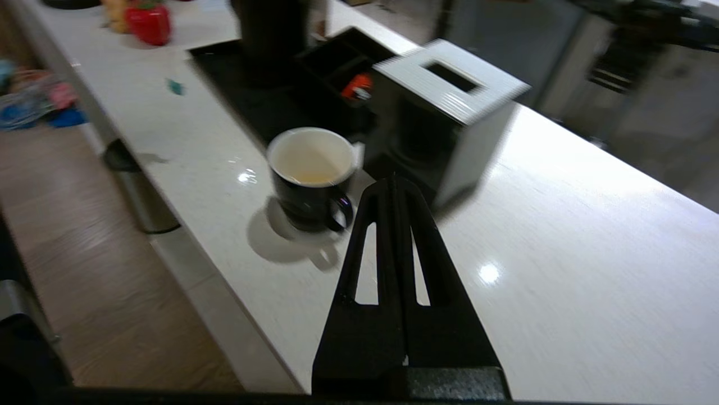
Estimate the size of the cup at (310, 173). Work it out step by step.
True span ≈ 11.9 cm
Edges: (310, 127), (312, 231)
Span in pixels = sqrt((312 - 310)^2 + (231 - 127)^2) = 104 px
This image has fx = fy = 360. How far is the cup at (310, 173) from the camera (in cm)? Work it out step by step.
Distance from the camera = focal length * true span / span in pixels = 360 * 11.9 / 104 = 41.2 cm
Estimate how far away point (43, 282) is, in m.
1.247
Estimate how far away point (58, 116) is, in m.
1.816
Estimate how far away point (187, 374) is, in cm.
108.6
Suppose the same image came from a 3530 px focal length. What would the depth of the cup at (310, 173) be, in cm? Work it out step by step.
Distance from the camera = focal length * true span / span in pixels = 3530 * 11.9 / 104 = 403.9 cm
